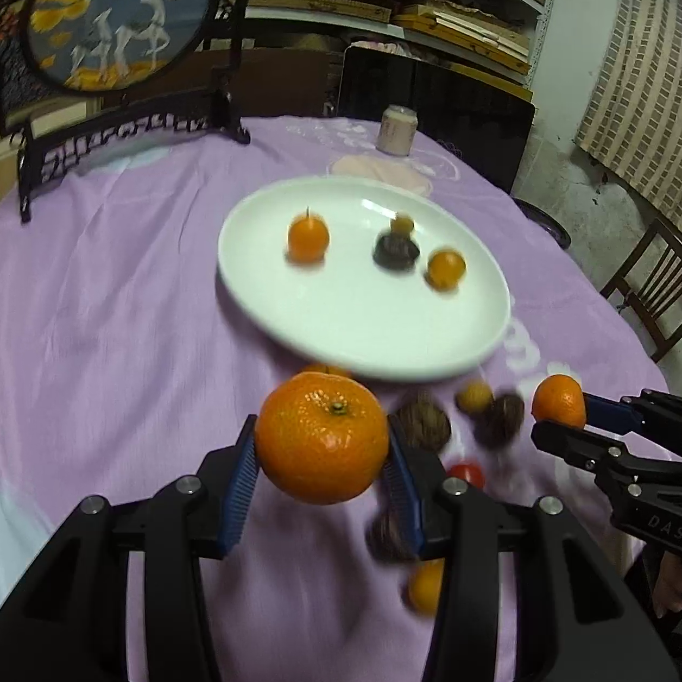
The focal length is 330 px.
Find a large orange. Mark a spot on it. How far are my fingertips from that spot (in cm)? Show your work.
Where the fingertips would meet: at (319, 424), depth ≈ 13.1 cm
Large orange: at (321, 442), depth ≈ 9.3 cm
Ahead = object depth - fingertip depth = 9.3 - 13.1 = -3.8 cm
Right of the fingertips ≈ 0.1 cm
Down from the fingertips ≈ -0.4 cm
Total distance = √(ahead² + right² + down²) = √((-3.8)² + 0.1² + (-0.4)²) = 3.8 cm
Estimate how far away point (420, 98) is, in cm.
100.5
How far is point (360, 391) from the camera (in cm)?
10.8
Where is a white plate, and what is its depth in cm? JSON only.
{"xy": [352, 314], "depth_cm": 25.6}
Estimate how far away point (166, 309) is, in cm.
23.6
